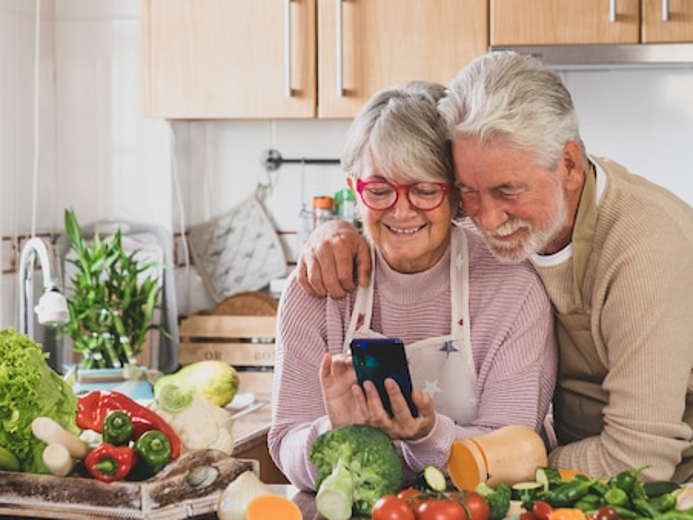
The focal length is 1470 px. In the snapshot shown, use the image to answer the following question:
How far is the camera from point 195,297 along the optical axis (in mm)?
4673

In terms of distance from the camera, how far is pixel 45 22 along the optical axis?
4.42 meters

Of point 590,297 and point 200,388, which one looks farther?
point 200,388

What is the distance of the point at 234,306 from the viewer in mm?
4499

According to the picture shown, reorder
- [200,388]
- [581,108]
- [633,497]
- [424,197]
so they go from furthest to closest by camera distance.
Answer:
[581,108], [200,388], [424,197], [633,497]

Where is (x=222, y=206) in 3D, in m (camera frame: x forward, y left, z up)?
(4.69, 0.40, 0.17)

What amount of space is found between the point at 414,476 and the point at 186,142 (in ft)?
7.86

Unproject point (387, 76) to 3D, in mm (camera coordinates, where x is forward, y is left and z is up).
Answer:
(4201, -119, 527)

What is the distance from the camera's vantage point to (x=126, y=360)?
4.05 meters

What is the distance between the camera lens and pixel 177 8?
4.35m

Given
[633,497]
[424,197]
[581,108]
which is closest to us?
[633,497]

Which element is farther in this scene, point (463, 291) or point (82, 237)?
point (82, 237)

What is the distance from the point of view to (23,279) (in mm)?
3565

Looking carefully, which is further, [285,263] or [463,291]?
[285,263]

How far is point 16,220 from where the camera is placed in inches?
163

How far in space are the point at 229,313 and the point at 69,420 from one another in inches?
88.1

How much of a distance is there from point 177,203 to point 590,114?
1.30m

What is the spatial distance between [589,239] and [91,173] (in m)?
2.39

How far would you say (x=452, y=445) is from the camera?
88.6 inches

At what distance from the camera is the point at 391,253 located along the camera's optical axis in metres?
2.45

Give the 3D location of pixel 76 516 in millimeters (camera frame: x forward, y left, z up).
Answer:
(2144, 393, -372)

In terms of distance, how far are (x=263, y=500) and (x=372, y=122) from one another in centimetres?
68

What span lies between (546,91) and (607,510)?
72 centimetres
